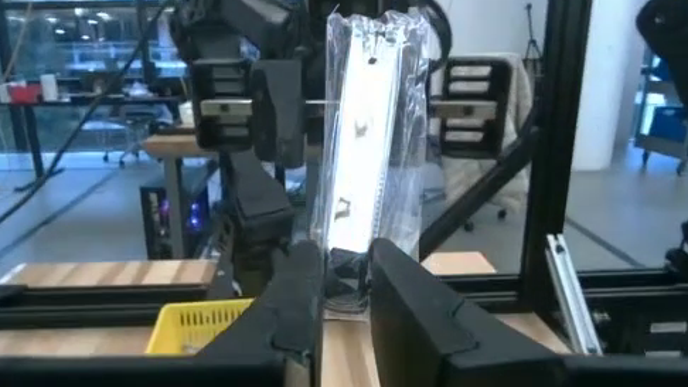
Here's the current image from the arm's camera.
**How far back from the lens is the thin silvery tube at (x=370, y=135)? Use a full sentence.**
The distance from the camera to the thin silvery tube at (x=370, y=135) is 10.6cm.

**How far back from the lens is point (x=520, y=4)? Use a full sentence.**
The distance from the camera to point (x=520, y=4) is 368.8cm.

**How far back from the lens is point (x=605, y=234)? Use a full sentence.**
The distance from the camera to point (x=605, y=234) is 285.6cm.

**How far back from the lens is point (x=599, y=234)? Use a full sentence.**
The distance from the camera to point (x=599, y=234) is 285.6cm.

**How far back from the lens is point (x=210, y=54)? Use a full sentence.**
The distance from the camera to point (x=210, y=54) is 56.6cm.

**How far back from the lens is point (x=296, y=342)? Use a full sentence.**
The distance from the camera to point (x=296, y=342) is 6.1cm.

